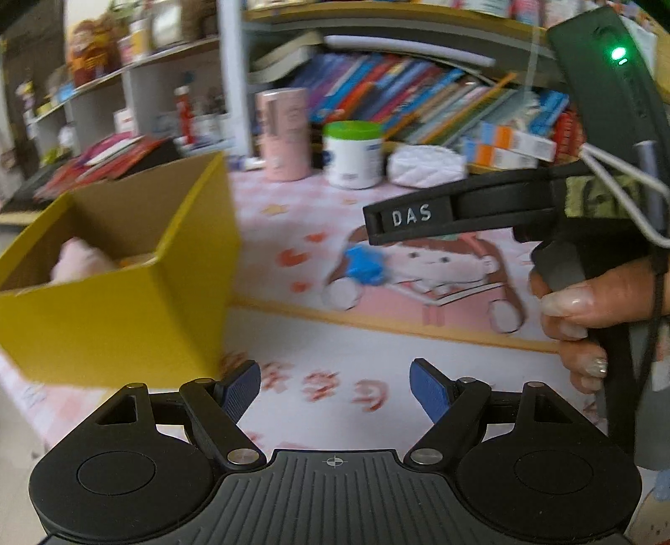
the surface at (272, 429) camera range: 19.8cm
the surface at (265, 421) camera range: 20.2cm
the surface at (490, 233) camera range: 39.2cm
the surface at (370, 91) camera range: 52.6cm
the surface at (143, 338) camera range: 17.4cm
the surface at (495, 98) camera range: 45.8cm
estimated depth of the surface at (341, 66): 50.9cm
